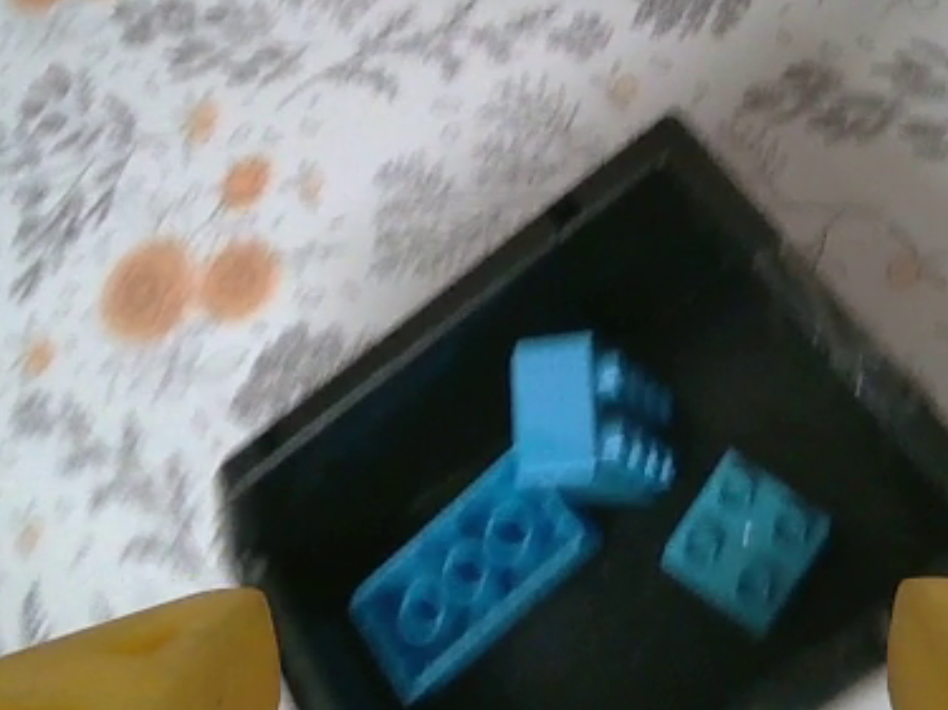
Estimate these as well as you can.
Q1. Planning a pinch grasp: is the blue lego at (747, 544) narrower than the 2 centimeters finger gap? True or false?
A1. False

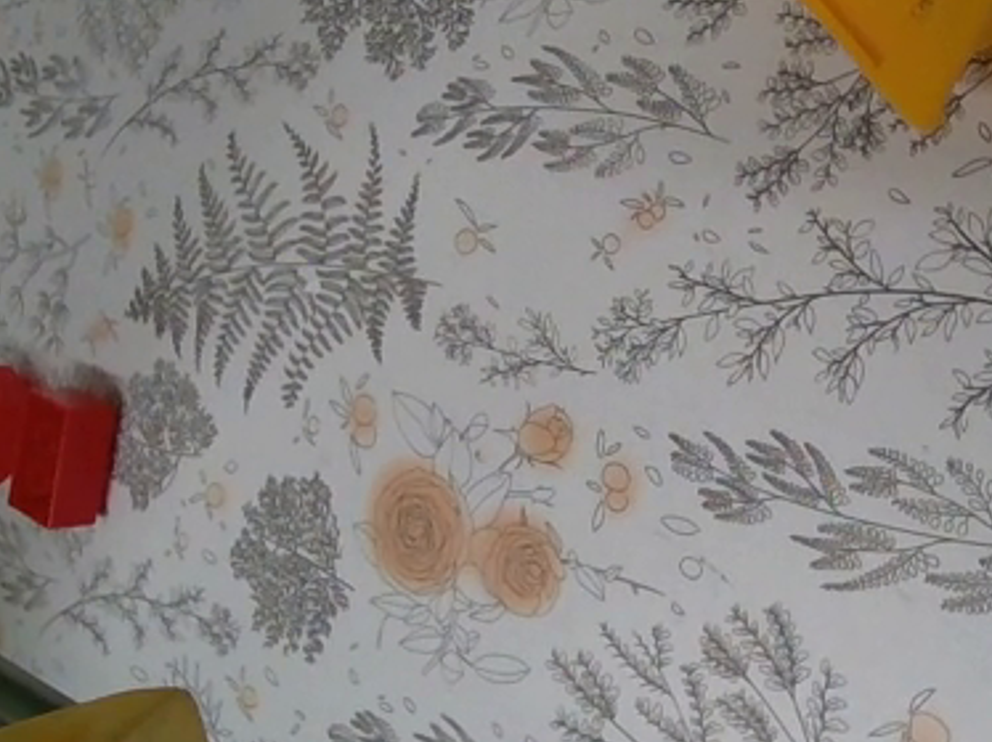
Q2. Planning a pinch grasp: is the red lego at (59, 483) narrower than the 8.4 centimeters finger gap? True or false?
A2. True

